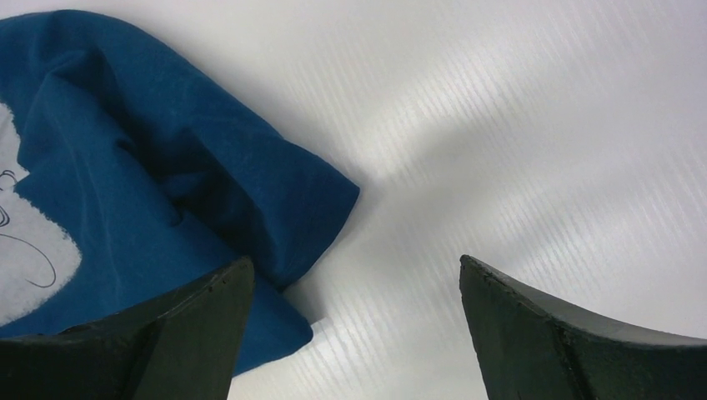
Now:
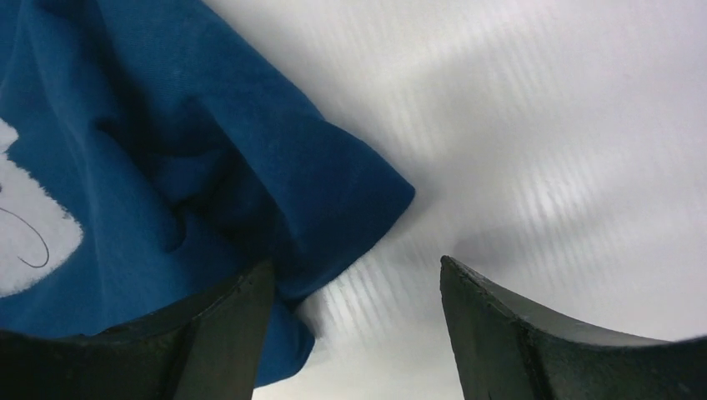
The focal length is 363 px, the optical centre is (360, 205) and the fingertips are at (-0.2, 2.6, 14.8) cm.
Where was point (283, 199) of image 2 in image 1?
[258, 198]
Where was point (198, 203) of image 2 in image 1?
[191, 204]
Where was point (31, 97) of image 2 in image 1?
[44, 145]
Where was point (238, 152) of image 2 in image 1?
[221, 166]
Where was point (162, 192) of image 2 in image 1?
[165, 191]
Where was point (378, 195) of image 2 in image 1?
[331, 193]
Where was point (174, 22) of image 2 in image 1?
[171, 79]
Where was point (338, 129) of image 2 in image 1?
[294, 145]
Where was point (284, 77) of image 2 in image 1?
[254, 113]
